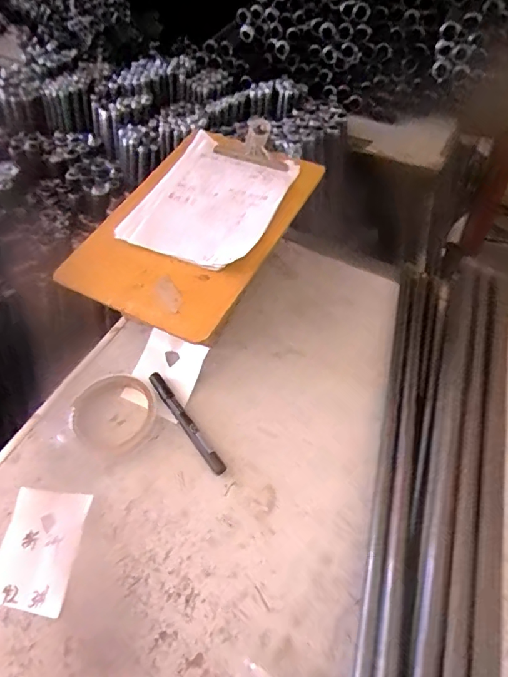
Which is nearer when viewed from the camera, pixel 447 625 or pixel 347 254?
pixel 447 625

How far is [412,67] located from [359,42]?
95mm

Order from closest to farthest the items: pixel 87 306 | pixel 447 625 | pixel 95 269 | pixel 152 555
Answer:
pixel 447 625 → pixel 152 555 → pixel 95 269 → pixel 87 306

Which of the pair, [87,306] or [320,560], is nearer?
[320,560]

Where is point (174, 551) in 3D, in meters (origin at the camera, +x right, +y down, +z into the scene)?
(-0.076, 0.204, 0.453)

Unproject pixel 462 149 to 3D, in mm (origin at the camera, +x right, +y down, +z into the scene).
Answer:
(508, -463, 1158)

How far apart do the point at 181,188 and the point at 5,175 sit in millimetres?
476

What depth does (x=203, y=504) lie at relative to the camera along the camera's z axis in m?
0.48

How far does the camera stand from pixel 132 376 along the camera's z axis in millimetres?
547

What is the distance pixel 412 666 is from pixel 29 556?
0.35 m

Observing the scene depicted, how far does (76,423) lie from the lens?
1.714 feet

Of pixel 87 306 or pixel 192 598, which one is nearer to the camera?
pixel 192 598

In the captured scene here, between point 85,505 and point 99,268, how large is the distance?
0.801 ft

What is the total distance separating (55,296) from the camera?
77.1 cm

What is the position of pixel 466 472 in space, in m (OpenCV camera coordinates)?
(0.181, 0.114, 0.405)

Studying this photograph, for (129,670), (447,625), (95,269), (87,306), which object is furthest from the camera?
(87,306)

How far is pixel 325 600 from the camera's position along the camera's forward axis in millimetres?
426

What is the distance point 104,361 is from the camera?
577 mm

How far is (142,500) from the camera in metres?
0.48

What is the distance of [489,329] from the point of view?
0.49 metres

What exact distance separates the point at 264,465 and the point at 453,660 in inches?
9.00

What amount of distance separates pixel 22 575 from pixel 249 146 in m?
0.53

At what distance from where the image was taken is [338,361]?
1.891 feet
